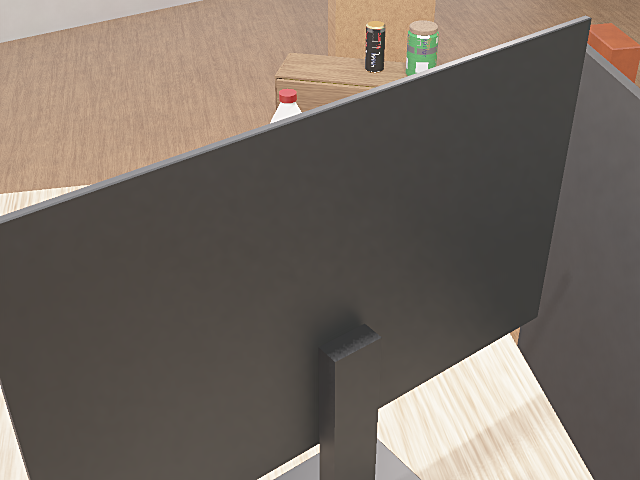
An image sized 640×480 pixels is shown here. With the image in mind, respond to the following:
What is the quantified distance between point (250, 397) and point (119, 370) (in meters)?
0.150

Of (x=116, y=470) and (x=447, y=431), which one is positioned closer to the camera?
(x=116, y=470)

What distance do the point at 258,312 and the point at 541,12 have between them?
12.608 ft

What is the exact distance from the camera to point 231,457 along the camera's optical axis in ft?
2.614

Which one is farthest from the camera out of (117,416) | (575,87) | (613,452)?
(613,452)

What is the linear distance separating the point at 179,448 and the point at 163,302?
0.525 ft

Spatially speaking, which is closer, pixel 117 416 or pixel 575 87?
pixel 117 416

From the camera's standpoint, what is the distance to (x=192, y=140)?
316.9 cm

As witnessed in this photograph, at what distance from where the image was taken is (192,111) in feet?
11.023

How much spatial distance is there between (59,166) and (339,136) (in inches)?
98.92

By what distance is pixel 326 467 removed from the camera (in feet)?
2.881

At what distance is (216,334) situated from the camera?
27.87 inches

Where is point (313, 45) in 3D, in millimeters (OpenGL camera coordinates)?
(-29, 873, -3889)

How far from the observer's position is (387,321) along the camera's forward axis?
84.8cm

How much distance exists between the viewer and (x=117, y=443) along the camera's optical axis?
69.6 cm

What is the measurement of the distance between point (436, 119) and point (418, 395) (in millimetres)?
492

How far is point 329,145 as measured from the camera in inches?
27.03

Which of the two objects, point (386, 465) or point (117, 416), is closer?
point (117, 416)

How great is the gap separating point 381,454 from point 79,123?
2547 millimetres

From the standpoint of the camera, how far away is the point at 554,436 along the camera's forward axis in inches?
42.33

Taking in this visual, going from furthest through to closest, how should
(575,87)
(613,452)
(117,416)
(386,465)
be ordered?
1. (613,452)
2. (386,465)
3. (575,87)
4. (117,416)

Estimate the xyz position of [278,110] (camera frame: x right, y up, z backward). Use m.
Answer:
(-0.070, 0.219, -1.468)

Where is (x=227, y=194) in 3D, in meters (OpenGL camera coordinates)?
(-0.069, 0.034, -0.645)
